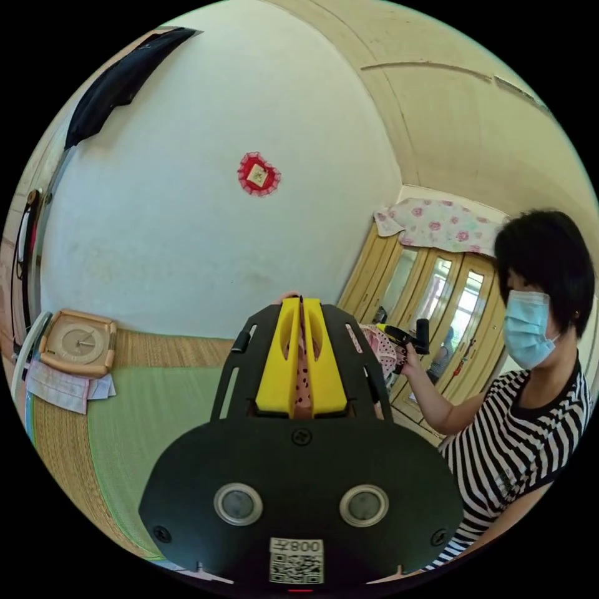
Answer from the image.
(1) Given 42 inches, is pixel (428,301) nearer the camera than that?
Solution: no
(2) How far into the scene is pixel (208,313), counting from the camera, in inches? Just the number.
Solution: 49.6
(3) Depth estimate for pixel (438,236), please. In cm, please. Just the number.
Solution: 178.6
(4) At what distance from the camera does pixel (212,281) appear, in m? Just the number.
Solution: 1.185
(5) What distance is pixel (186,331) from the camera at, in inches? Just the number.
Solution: 46.7
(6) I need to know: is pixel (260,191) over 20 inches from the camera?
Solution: yes
